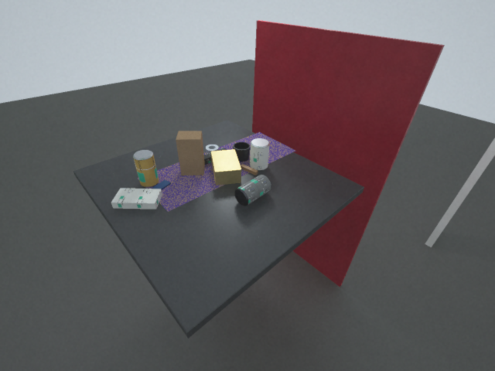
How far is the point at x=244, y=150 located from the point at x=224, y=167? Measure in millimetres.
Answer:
154 millimeters
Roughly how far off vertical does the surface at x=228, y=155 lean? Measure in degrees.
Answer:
90 degrees
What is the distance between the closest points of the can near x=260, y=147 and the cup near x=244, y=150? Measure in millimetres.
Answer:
24 millimeters
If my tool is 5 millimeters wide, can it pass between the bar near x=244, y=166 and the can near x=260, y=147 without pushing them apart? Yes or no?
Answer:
yes
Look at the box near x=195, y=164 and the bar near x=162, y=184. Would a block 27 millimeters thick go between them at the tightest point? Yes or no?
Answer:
yes
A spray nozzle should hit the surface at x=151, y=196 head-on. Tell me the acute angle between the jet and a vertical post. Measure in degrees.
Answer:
1 degree
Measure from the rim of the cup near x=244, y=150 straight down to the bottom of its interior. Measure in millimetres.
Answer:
55 millimeters
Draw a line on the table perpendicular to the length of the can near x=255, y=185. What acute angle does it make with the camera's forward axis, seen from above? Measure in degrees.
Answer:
45 degrees
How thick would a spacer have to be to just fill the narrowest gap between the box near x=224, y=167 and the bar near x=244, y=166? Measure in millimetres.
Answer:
13 millimeters
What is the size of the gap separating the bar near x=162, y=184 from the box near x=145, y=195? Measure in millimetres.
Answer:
13 millimeters
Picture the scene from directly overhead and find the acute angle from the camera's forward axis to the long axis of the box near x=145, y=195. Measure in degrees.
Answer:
89 degrees
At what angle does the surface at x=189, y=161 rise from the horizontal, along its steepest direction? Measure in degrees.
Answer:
90 degrees
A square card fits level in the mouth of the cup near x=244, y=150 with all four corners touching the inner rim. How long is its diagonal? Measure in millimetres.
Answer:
65 millimeters
